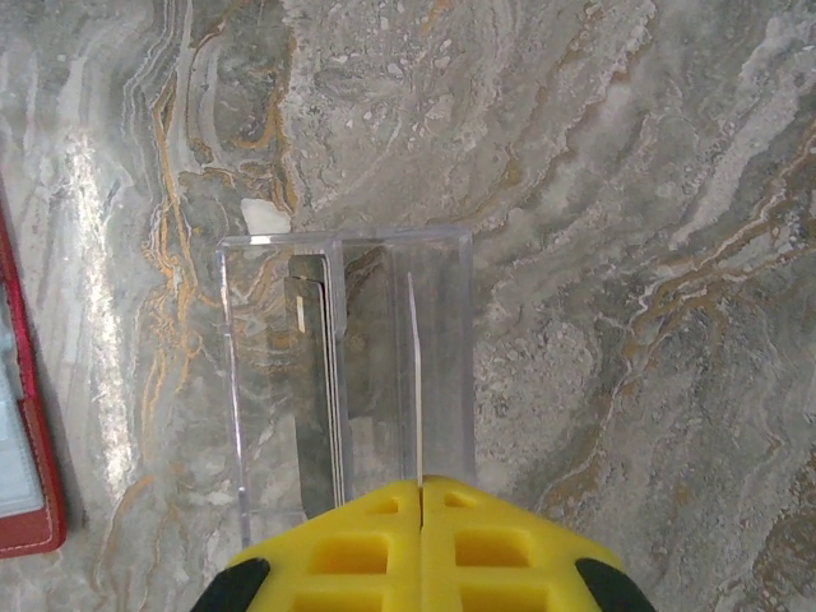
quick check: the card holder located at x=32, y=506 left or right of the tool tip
Pretty sure it's left.

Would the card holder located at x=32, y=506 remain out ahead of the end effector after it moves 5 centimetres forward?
yes

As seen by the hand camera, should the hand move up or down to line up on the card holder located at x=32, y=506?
Shift down, then it points at the card holder located at x=32, y=506.

